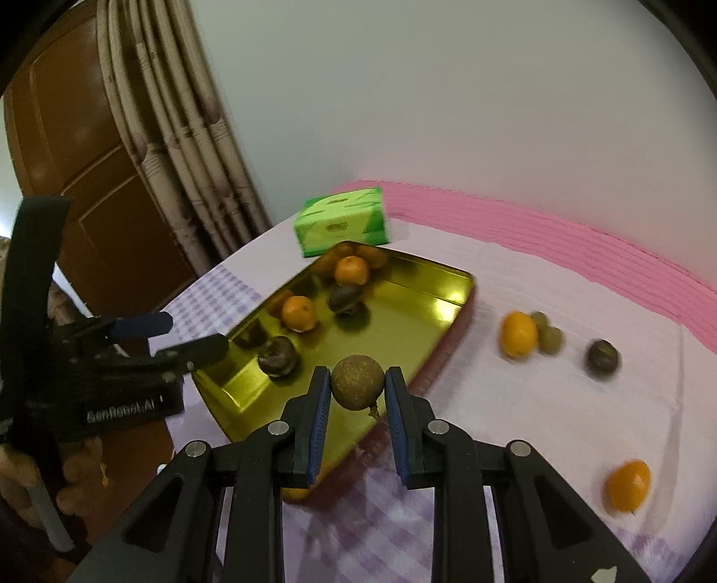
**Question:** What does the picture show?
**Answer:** A black gripper holds a small round brown fruit over a gold tray on a cloth-covered table, with orange and dark fruits in the tray and on the table.

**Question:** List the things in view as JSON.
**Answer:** ["gold tray", "orange fruits", "dark round fruits", "small round olive-brown fruits", "green tissue pack", "tablecloth", "curtain", "brown wooden door", "black grippers", "hand"]

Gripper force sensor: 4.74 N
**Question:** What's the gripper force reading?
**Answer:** 4.74 N

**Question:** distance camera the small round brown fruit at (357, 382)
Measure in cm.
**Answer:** 11.0 cm

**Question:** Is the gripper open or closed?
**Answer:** The gripper is closed on a small round fruit.

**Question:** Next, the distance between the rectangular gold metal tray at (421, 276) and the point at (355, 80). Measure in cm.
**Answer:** 47.2 cm

